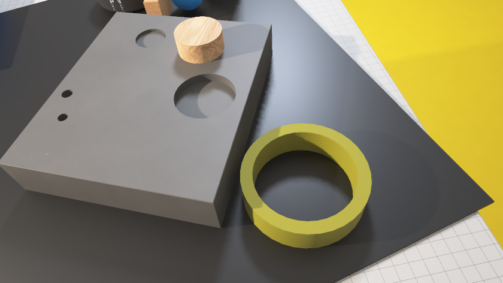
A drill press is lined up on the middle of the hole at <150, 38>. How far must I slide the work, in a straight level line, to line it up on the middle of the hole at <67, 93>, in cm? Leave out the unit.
9.4
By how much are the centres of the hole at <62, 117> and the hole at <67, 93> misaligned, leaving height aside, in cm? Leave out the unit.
2.8
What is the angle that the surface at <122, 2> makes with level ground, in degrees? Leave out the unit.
90
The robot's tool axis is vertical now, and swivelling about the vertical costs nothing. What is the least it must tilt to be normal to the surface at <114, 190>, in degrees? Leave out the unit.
90
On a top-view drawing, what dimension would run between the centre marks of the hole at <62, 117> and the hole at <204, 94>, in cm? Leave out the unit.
11.6
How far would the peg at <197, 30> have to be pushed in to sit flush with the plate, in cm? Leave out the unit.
1.9
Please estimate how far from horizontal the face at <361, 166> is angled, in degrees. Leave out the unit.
0
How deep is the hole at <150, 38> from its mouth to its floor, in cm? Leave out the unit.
0.3
